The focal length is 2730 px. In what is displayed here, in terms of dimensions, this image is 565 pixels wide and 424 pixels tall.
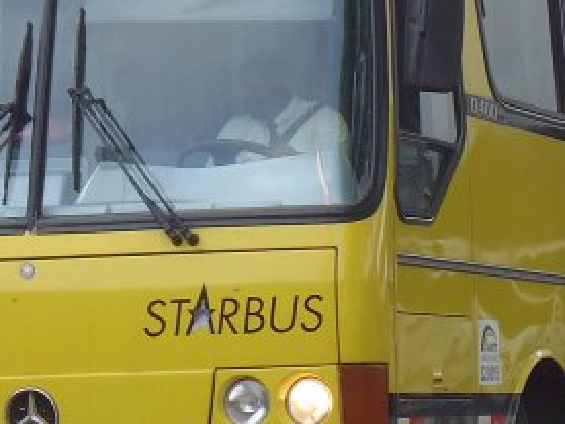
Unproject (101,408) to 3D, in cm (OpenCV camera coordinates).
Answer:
(-65, 70, 977)

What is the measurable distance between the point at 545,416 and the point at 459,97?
1844mm

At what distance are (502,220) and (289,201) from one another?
1.67 meters

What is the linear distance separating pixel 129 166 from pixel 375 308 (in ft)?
3.39

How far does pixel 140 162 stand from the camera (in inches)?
388

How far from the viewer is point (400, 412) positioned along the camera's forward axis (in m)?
9.85

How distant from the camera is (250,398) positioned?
965 cm

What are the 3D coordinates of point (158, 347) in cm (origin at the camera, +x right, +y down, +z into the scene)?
(-44, 48, 974)

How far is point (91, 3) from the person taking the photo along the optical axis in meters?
10.1

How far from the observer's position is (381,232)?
9770mm

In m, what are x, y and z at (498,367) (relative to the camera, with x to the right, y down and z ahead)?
(0.87, 0.62, 10.94)

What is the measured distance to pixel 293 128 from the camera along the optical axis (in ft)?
32.3

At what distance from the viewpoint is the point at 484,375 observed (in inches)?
424

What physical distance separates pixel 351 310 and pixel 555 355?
2266 millimetres

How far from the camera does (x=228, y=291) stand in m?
9.67

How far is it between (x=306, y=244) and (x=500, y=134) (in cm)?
173

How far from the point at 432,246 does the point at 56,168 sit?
1456mm

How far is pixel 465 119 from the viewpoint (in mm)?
10729
